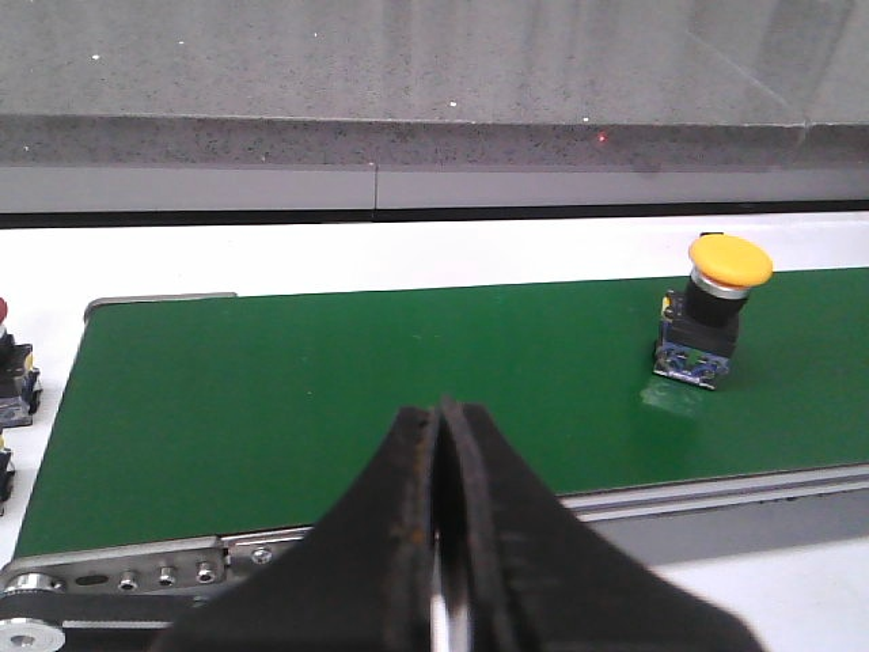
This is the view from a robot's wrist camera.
The lateral shift required before the jaws line up with the yellow button at column 735, row 261 is 15.3 centimetres right.
Looking down the gripper's axis, the fingertips are behind the green conveyor belt by 18.4 centimetres.
The camera depth at the yellow button at column 735, row 261 is 33.6 centimetres.
Measured left/right from the fingertips, the green conveyor belt sits 10.2 centimetres left.
